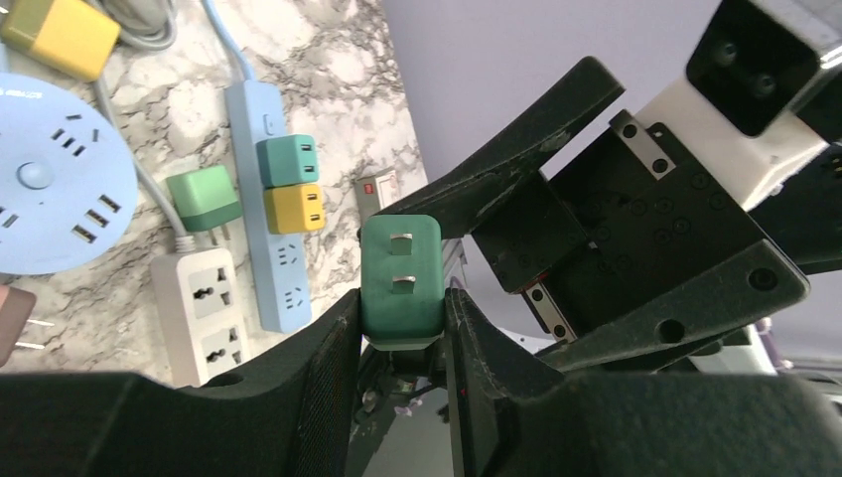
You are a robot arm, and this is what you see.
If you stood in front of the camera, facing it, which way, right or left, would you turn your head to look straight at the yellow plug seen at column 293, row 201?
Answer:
Right
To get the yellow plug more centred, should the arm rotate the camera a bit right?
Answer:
No
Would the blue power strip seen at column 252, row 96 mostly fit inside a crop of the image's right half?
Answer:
No
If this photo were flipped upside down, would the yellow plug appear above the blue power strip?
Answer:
Yes
